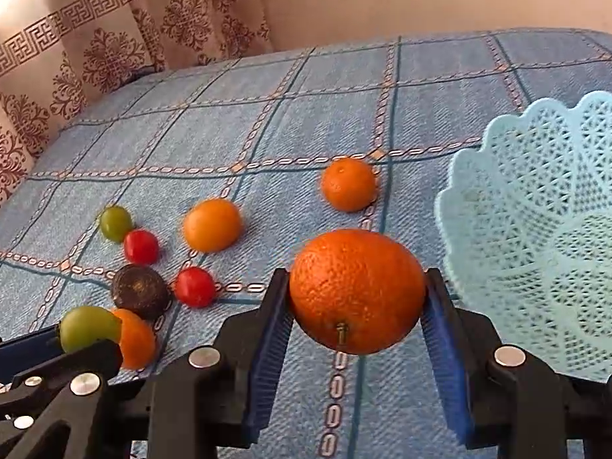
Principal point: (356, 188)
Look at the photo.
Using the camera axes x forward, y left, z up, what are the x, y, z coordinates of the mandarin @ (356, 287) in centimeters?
(10.1, -0.1, -2.7)
